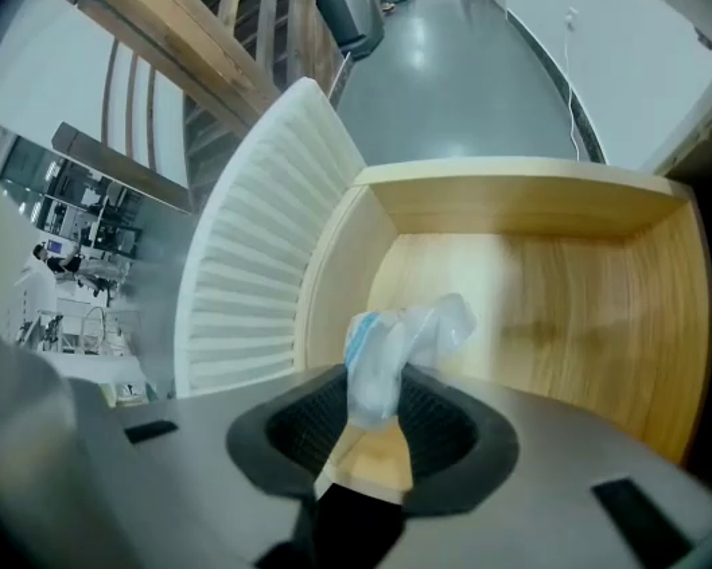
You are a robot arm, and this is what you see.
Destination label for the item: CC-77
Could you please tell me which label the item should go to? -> The item should go to the label CC-77.
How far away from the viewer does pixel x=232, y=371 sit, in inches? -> 3.9 inches
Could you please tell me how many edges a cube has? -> Twelve edges
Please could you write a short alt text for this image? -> Gripper holding a crumpled plastic-like item above an open wooden drawer.
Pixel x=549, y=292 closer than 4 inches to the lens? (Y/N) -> N
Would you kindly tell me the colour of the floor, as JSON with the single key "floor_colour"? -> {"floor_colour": "grey"}
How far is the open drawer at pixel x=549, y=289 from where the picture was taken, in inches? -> 5.9 inches
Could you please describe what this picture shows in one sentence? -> A wide-angle view shows a gripper holding a crumpled, translucent plastic-like item over an open, empty wooden drawer with a ribbed white front, with a grey floor and a workspace in the background.
